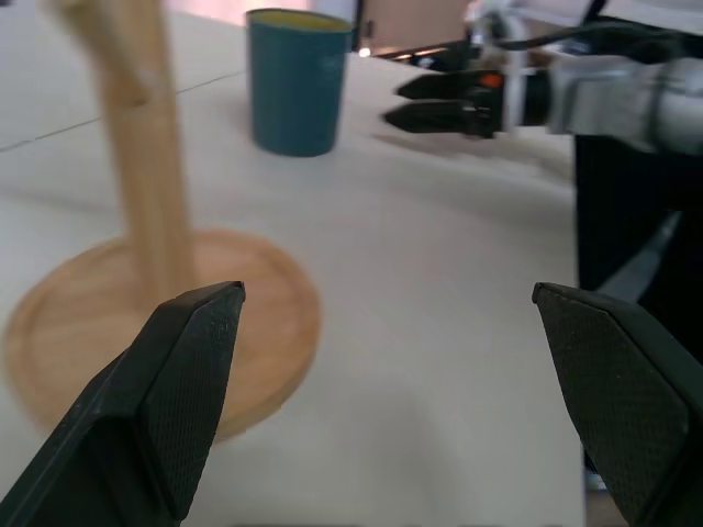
<question>point (516, 167) further than 100 cm from cam
[A] Yes
[B] No</question>
<answer>[B]</answer>
<question>If you stretched a string from point (516, 167) straight to point (627, 432), how long would it be?
[A] 80.3 cm
[B] 164.0 cm
[C] 334.9 cm
[D] 39.3 cm</question>
<answer>[D]</answer>
<question>Give me the depth of point (347, 30).
[A] 19.0 cm
[B] 31.6 cm</question>
<answer>[B]</answer>
<question>point (671, 346) or point (489, 94) nearer to camera
[A] point (671, 346)
[B] point (489, 94)</question>
<answer>[A]</answer>
<question>Estimate depth: point (624, 365).
[A] 3.9 cm
[B] 12.5 cm
[C] 7.0 cm</question>
<answer>[C]</answer>
<question>Measure how far point (347, 30) and point (489, 94) are from each other.
[A] 60.4 cm
[B] 27.5 cm
[C] 12.5 cm</question>
<answer>[C]</answer>
<question>Tell me: point (223, 312) or point (627, 432), which is nearer the camera?
[A] point (627, 432)
[B] point (223, 312)</question>
<answer>[A]</answer>
